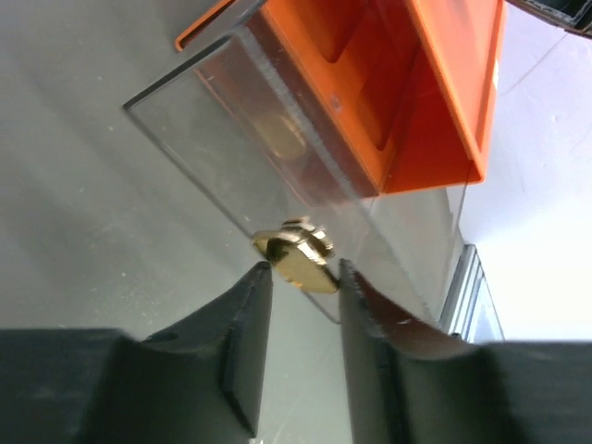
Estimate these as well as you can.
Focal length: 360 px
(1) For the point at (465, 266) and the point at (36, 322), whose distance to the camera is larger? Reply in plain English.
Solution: That would be the point at (465, 266).
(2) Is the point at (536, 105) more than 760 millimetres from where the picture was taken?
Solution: no
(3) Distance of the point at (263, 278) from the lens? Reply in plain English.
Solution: Around 126 millimetres.
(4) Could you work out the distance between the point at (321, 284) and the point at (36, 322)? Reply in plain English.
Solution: I'd say 133 millimetres.
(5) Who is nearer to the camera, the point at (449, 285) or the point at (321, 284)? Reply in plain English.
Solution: The point at (321, 284), I think.
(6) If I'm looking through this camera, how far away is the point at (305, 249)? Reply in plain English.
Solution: 130 millimetres or so.
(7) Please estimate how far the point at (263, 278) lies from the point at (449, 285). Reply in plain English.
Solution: Around 535 millimetres.
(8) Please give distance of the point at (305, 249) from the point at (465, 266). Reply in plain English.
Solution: Around 595 millimetres, point to point.
